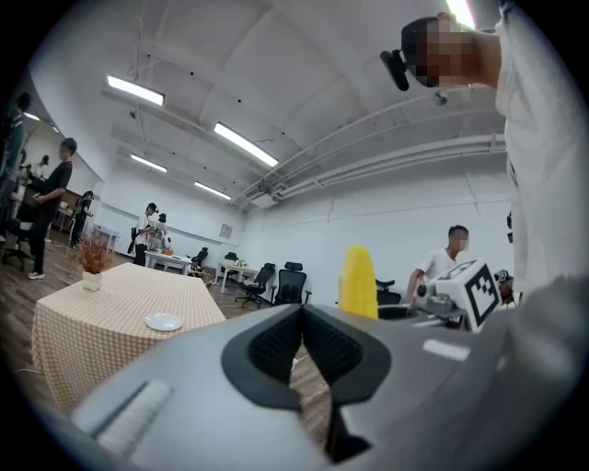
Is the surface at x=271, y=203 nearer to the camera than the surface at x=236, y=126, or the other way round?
The surface at x=236, y=126 is nearer.
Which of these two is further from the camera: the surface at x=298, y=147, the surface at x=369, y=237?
I think the surface at x=298, y=147.
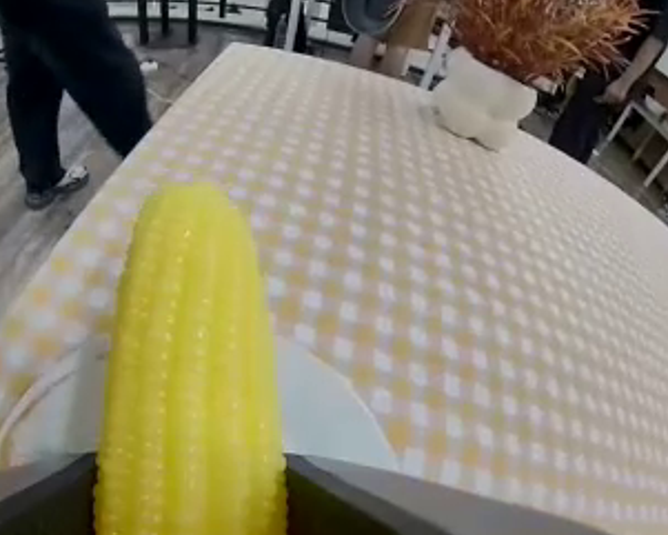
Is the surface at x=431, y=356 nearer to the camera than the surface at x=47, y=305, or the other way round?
The surface at x=47, y=305 is nearer.
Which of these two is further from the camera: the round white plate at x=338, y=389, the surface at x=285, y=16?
I think the surface at x=285, y=16.
